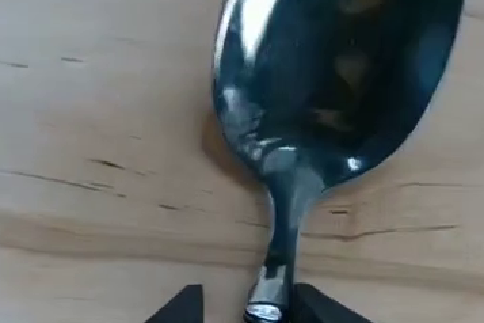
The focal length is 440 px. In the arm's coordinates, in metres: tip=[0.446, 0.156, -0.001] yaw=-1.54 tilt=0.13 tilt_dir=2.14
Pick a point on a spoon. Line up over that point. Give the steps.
Spoon: pixel (338, 75)
Where the gripper would land: (253, 301)
Error right in the picture ≈ 0.015 m
Error up in the picture ≈ 0.054 m
Picture right, in the arm's axes = (cos(yaw), sin(yaw)) = (cos(-1.54), sin(-1.54)) = (0.031, -1.000)
Picture up, in the arm's axes = (-sin(yaw), cos(yaw)) = (1.000, 0.031)
Move = error right × picture right + error up × picture up = 0.015 × (0.031, -1.000) + 0.054 × (1.000, 0.031) = (0.054, -0.013) m
New position = tip + move = (0.446, 0.156) + (0.054, -0.013) = (0.500, 0.143) m
Distance to move = √(0.054² + (-0.013)²) = 0.056 m
Lined up already (within 0.02 m)? 0.056 ≥ 0.02, so no
